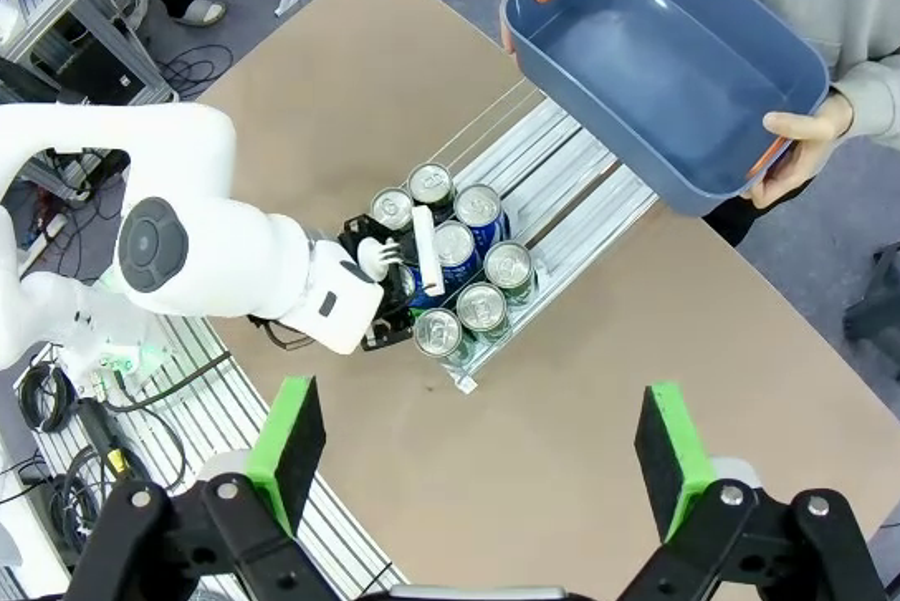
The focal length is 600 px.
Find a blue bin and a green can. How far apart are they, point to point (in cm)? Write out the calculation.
Blue bin: at (639, 38), depth ≈ 62.5 cm
Green can: at (510, 264), depth ≈ 62.6 cm
Gap across the image ≈ 28.9 cm
Depth gap = 62.6 - 62.5 = 0.1 cm
Total distance = √(gap across the image² + depth gap²) = √(28.9² + 0.1²) = 28.9 cm
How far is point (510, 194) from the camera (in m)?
0.795
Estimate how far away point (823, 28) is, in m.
0.535
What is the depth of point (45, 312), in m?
0.721
